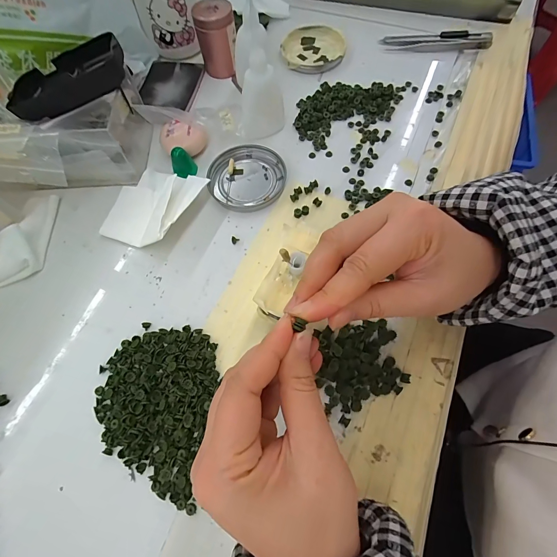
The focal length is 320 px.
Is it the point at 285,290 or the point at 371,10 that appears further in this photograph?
the point at 371,10

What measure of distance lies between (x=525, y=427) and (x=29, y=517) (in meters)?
0.35

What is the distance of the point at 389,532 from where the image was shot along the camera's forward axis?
15.0 centimetres

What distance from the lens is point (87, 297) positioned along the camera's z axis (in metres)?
0.29

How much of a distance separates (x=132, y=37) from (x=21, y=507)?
0.49m

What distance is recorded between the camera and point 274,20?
0.43 metres

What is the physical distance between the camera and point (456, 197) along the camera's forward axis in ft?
0.68

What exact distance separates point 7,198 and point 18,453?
9.11 inches

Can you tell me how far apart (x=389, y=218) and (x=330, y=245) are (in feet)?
0.11

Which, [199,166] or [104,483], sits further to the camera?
[199,166]

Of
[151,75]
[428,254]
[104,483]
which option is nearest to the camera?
[428,254]

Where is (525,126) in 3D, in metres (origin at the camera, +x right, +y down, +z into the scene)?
(0.654, -0.402, 0.838)

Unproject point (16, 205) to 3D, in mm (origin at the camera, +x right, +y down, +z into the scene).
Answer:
(-261, -72, 315)

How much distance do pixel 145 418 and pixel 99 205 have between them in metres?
0.22

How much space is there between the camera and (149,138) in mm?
348

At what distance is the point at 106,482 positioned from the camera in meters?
0.23

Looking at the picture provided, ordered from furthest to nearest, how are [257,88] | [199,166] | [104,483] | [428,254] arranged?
[199,166], [257,88], [104,483], [428,254]

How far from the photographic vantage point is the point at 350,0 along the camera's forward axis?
439mm

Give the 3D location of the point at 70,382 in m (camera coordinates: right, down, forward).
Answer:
(-0.168, 0.085, 0.257)

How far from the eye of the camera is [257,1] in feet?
1.40

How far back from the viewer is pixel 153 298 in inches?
11.11

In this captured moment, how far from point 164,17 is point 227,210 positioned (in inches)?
9.95

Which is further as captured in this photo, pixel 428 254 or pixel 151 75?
pixel 151 75
